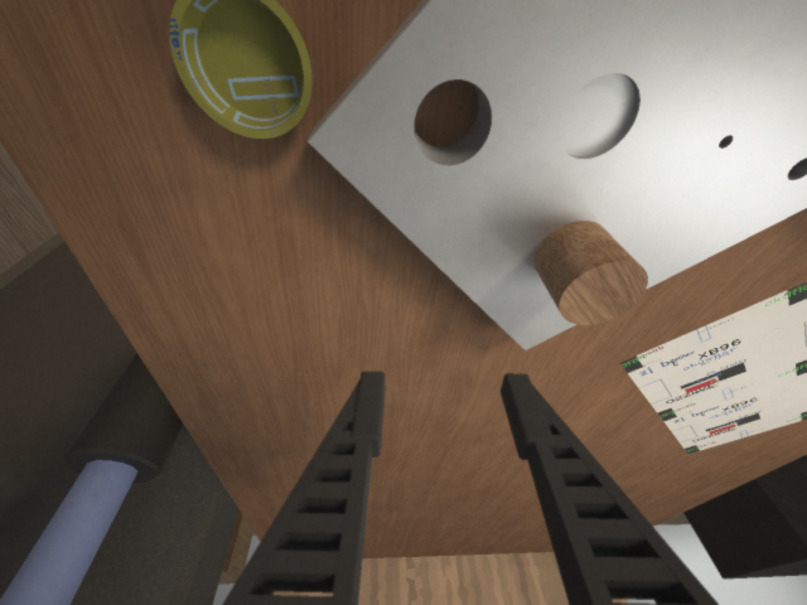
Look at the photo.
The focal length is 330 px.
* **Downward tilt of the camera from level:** 48 deg
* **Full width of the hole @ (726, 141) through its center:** 0.6 cm
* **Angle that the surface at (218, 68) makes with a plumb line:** 90 deg
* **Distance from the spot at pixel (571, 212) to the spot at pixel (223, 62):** 17.7 cm
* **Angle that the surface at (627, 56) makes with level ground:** 0 deg
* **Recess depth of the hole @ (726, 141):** 0.4 cm
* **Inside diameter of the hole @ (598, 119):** 3.3 cm
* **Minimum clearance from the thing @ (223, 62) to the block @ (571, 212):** 0.7 cm
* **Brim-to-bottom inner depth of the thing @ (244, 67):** 1.1 cm
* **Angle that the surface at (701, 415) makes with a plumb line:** 90 deg
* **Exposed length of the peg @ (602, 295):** 3.8 cm
